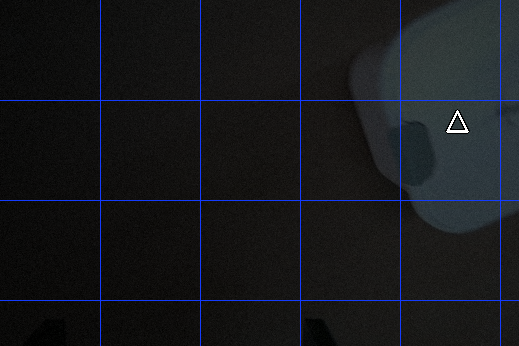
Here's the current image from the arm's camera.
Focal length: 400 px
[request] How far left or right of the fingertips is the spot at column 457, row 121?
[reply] right: 25.7cm
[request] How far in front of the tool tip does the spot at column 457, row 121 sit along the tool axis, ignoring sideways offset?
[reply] 24.7cm
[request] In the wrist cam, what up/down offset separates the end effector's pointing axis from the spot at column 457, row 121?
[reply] up: 9.6cm
